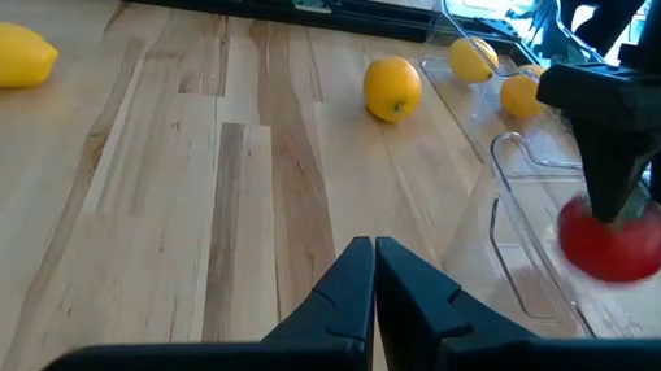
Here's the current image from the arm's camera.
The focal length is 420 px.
Check which of the spot at pixel column 368, row 53 and the spot at pixel column 233, row 164 is farther from the camera.
spot at pixel column 368, row 53
Is the spot at pixel column 88, row 219 farther from the camera than the spot at pixel column 395, row 260? Answer yes or no.
Yes.
how far between the spot at pixel column 395, row 260 and the spot at pixel column 233, row 164
Report lengths in inches. Digits only.
11.1
what is distance of the spot at pixel column 100, row 305 to the camera
Report lengths in inches. Digits only.
9.8
Work out how far the spot at pixel column 452, row 25 is from the camera's viewpoint. Report lengths in inches. Digits only.
20.7
Calculate the distance from the spot at pixel column 88, row 219 to the spot at pixel column 452, row 25. Report lengths in inches. Digits only.
17.9
the depth at the spot at pixel column 275, row 171? Report lengths in inches. Digits only.
14.0
